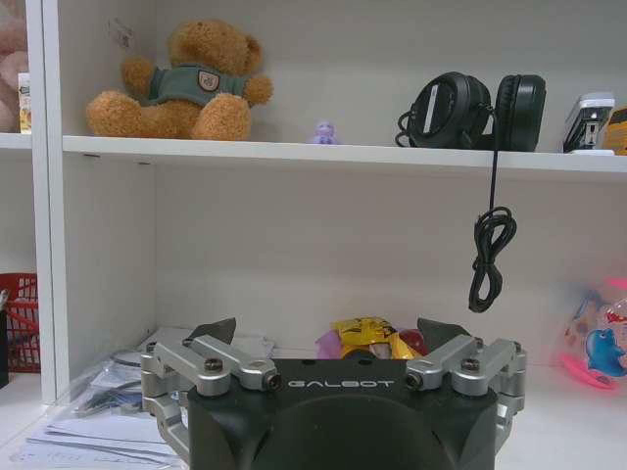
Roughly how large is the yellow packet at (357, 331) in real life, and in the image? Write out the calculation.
Actual span ≈ 8.5 cm
Opposite edges: (339, 334), (392, 327)
Span in pixels = √((392 - 339)² + (334 - 327)²) = 53 px
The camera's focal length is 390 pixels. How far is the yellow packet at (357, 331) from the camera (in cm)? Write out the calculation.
Depth = focal length × actual span / span in pixels = 390 × 8.5 / 53 = 62.5 cm
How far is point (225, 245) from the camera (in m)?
0.700
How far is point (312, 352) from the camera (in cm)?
69.5
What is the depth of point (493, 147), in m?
0.450
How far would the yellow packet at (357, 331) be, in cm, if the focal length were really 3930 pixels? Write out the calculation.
Depth = focal length × actual span / span in pixels = 3930 × 8.5 / 53 = 630.3 cm
